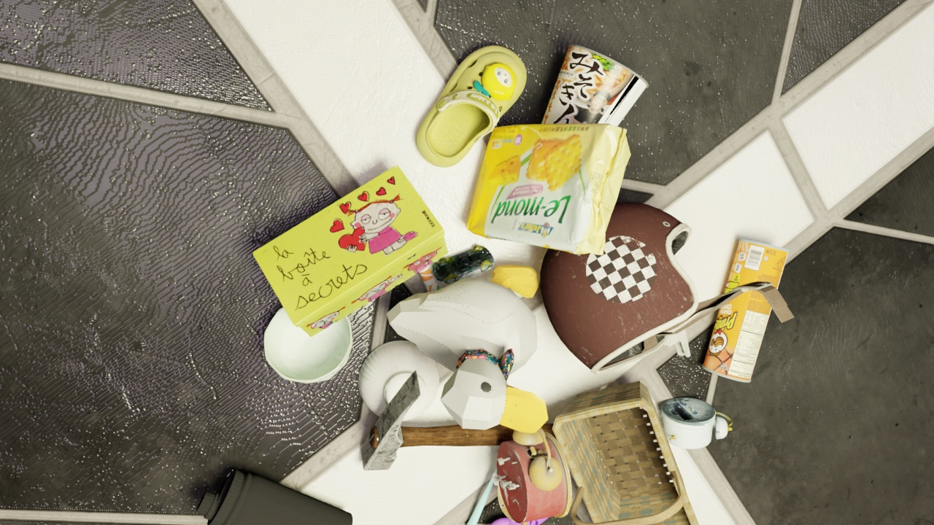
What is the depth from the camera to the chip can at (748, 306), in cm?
106.1
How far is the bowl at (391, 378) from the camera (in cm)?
94.9
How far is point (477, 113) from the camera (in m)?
0.862
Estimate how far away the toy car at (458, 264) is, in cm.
95.7
